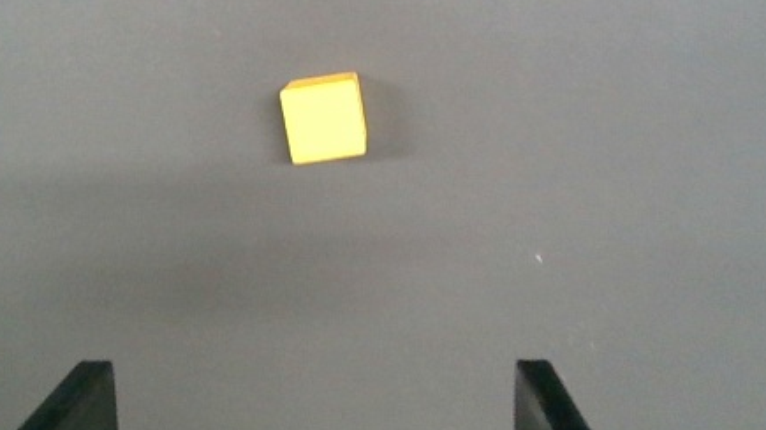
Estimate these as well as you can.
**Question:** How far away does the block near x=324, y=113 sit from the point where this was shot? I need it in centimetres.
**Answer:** 44 cm.

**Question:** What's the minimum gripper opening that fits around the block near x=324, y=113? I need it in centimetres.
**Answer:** 5 cm.

